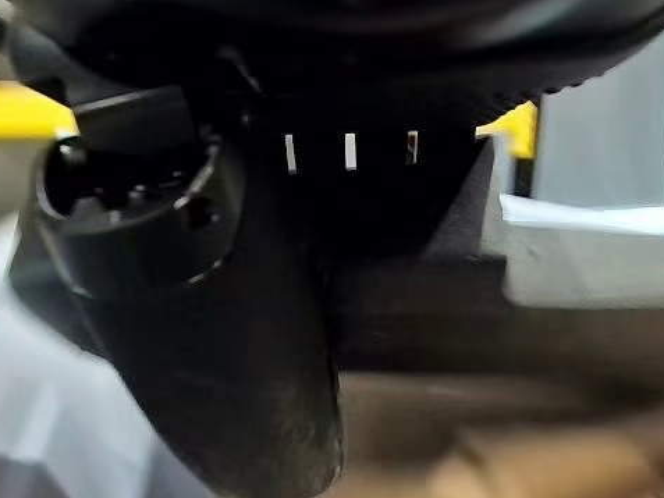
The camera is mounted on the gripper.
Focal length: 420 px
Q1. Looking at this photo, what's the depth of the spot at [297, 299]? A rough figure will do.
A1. 3 inches.

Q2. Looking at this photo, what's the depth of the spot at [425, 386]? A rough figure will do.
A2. 3 inches.

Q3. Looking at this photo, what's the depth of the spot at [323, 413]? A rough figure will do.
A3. 3 inches.

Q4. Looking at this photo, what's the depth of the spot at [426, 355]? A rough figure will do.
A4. 3 inches.

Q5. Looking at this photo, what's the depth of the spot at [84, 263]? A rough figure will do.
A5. 2 inches.

